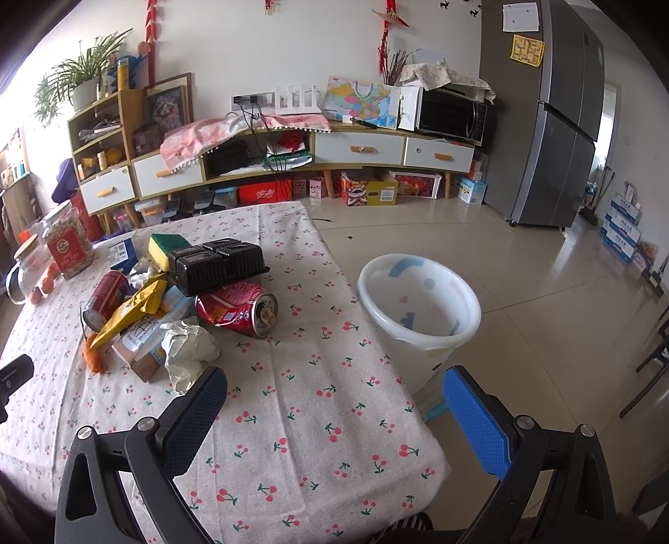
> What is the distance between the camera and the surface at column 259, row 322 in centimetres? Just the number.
25.5
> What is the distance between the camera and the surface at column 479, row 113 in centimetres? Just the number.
108.9
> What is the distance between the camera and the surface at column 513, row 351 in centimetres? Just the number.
61.6
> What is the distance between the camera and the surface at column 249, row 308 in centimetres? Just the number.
24.3
